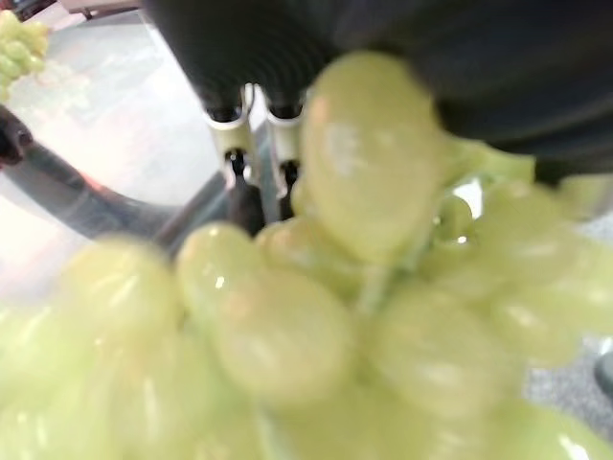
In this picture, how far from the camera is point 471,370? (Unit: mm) 68 millimetres.
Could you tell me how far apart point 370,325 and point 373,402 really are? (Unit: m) 0.020 metres.
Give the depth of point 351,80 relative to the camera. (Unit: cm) 7.3 centimetres.
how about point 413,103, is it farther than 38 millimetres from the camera Yep.
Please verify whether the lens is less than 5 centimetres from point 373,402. Nope.
